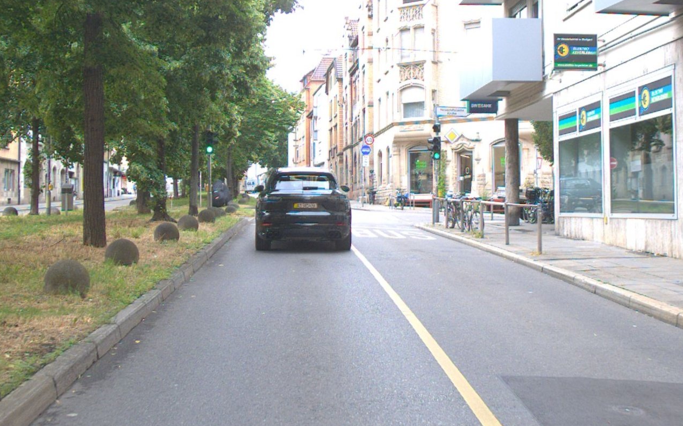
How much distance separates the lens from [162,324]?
8.80 meters

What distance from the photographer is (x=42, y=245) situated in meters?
14.7

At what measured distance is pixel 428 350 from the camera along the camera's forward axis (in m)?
7.64

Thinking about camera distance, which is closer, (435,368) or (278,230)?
(435,368)

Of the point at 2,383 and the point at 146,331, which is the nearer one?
the point at 2,383

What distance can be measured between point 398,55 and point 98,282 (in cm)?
4431

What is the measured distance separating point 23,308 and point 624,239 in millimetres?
13046

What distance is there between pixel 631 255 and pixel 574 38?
527 centimetres

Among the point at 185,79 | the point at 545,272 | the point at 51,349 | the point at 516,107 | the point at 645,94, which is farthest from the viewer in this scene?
the point at 516,107

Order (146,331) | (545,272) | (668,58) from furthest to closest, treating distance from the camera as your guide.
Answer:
(668,58) → (545,272) → (146,331)

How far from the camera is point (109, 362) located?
7091 millimetres

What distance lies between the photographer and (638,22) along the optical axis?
17.0 meters

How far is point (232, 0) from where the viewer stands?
15.4 m

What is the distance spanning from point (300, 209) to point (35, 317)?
30.3 ft

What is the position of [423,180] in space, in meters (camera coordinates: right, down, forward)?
(5.32, -1.99, 56.38)

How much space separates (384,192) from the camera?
2256 inches

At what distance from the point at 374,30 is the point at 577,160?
41.3 m

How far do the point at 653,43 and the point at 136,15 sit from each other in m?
9.63

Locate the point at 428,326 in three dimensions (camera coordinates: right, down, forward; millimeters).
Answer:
(885, 1095, 8889)

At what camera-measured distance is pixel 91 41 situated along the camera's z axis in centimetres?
1439

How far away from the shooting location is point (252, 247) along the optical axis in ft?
60.2

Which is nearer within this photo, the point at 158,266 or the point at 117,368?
the point at 117,368

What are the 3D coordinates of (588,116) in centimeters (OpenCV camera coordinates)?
(569, -214, 2002)
